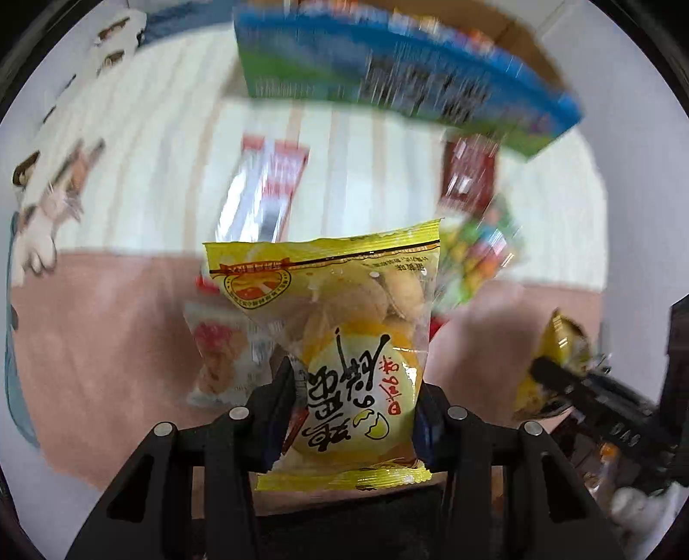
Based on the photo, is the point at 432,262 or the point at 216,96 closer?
the point at 432,262

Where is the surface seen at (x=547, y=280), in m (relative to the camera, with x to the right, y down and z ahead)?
(0.231, -0.003, 0.237)

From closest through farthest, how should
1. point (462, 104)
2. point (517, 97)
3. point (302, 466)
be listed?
point (302, 466) < point (517, 97) < point (462, 104)

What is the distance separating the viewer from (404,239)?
9.7 centimetres

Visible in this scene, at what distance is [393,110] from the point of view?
21.2 cm

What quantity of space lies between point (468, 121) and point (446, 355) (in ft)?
0.749

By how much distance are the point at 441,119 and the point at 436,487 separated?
0.385 meters

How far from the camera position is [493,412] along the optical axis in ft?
0.723

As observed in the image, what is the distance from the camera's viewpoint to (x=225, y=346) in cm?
19.0

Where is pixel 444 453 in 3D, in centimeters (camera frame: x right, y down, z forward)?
(3.0, 5.1, 6.2)

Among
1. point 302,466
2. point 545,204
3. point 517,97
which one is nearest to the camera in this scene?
point 302,466

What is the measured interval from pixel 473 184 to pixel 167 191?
0.292 m

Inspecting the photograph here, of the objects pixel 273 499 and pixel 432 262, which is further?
pixel 273 499

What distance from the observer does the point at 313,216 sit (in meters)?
0.213

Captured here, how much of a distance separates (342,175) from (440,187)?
9.3 centimetres

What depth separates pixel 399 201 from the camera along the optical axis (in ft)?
0.737

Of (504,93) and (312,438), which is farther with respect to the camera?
(504,93)

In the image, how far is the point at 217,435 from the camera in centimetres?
6.3

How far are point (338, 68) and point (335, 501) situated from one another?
1.305 ft

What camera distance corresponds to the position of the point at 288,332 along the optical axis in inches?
3.74

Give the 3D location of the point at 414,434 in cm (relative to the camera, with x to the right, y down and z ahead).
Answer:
(2.4, 5.3, 7.9)

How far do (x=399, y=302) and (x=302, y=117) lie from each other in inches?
8.39

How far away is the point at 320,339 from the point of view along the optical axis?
9.2 centimetres
